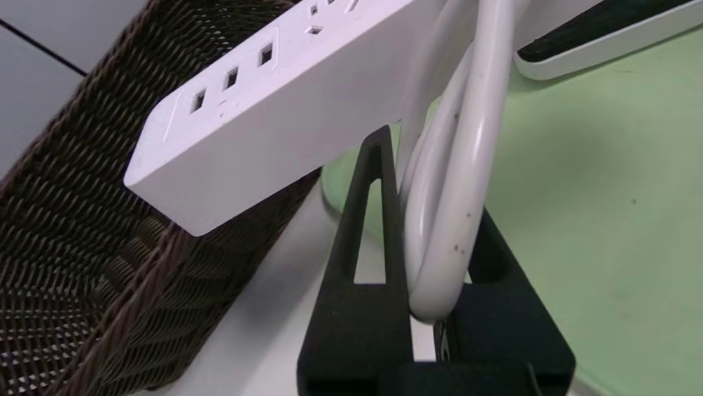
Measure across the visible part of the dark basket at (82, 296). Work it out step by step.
Actual span ≈ 18.9 cm
Edges: (38, 137), (245, 284)
Apparent span = √((245 − 38)² + (284 − 137)²) = 254 px
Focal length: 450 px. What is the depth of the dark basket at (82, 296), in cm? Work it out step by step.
Depth = focal length × actual span / apparent span = 450 × 18.9 / 254 = 33.5 cm
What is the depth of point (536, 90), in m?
0.277
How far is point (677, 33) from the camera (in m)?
0.252
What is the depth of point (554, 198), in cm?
24.3
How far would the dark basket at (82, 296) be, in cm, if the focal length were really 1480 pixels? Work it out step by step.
Depth = focal length × actual span / apparent span = 1480 × 18.9 / 254 = 110.1 cm
